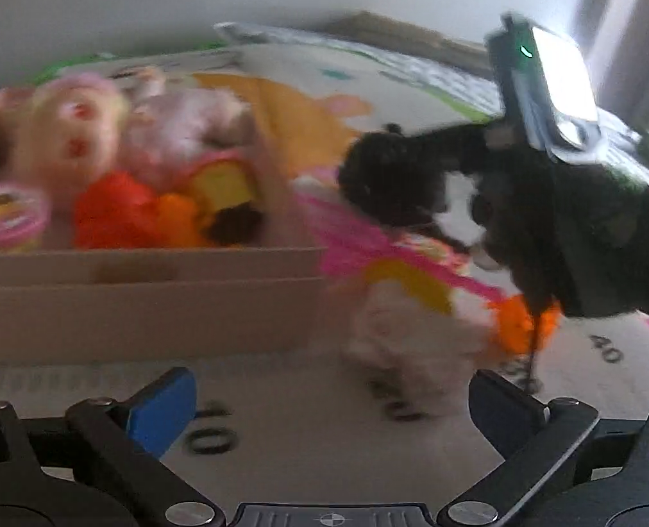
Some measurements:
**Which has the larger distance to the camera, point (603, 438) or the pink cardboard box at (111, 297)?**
the pink cardboard box at (111, 297)

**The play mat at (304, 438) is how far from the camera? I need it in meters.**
0.206 m

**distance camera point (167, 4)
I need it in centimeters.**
91.8 cm

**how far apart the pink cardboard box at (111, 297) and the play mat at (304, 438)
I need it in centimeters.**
10.3 cm

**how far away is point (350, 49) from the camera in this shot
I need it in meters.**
0.895 m

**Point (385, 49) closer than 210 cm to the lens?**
yes

